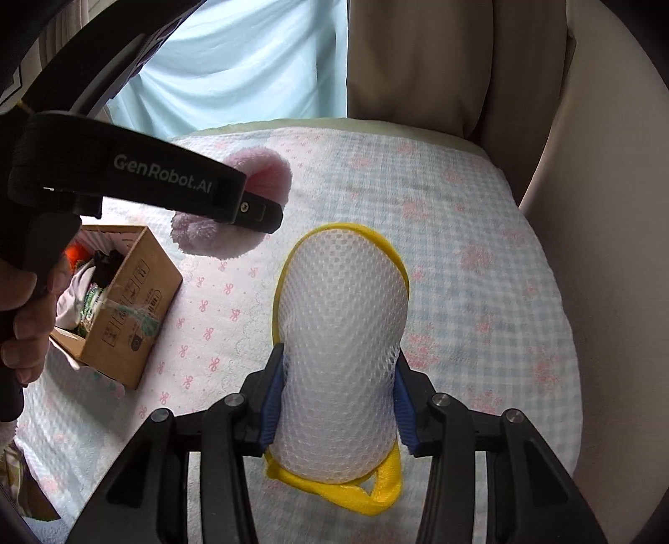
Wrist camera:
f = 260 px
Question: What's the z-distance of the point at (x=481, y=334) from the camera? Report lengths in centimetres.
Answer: about 24.4 cm

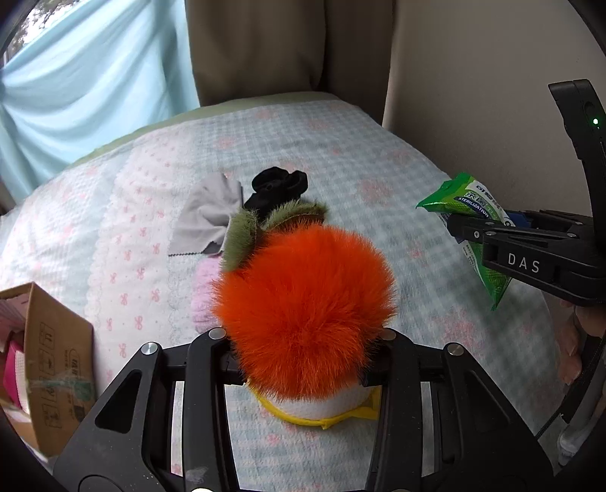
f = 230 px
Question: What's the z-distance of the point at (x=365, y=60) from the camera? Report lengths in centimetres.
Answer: about 50.9 cm

